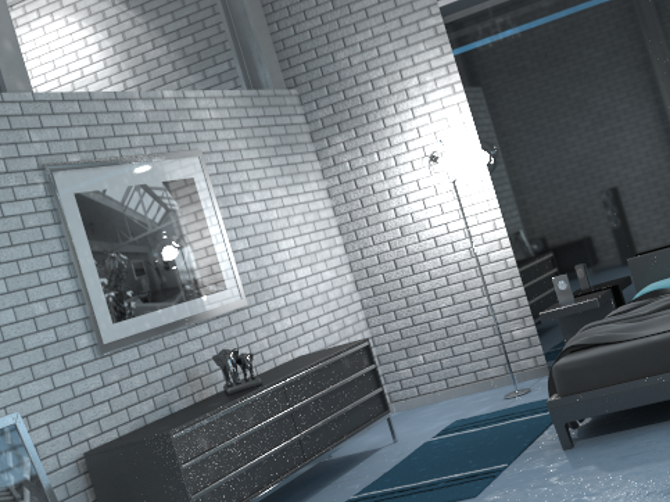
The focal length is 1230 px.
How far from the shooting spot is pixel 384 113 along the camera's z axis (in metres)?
8.86

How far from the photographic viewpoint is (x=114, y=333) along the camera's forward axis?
6548mm

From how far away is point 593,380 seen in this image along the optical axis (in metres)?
5.89

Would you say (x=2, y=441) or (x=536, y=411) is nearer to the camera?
(x=2, y=441)

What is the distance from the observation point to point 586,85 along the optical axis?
8.04 metres

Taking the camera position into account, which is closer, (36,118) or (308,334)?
(36,118)

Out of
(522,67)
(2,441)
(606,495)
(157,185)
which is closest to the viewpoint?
(606,495)

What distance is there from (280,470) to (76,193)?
1.81 metres

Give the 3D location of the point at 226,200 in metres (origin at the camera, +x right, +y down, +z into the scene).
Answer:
(-0.68, -0.32, 7.88)

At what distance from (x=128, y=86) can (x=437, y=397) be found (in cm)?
343

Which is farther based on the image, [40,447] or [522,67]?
[522,67]

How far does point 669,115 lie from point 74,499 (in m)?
4.37

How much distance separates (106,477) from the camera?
19.7ft

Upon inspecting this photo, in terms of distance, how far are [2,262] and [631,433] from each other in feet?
10.2

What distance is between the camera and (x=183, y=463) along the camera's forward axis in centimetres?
589

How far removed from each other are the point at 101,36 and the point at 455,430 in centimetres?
445

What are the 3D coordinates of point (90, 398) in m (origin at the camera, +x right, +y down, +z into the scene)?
(-1.20, 0.73, 6.28)

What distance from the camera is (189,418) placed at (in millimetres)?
6160

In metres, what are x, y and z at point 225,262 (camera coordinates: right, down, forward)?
(-0.67, 0.07, 7.65)

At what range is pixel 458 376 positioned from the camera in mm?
8870

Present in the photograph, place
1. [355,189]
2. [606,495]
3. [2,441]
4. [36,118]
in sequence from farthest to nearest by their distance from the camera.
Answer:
[355,189], [36,118], [2,441], [606,495]

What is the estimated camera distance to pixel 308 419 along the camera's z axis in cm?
697

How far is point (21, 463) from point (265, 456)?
4.25 ft
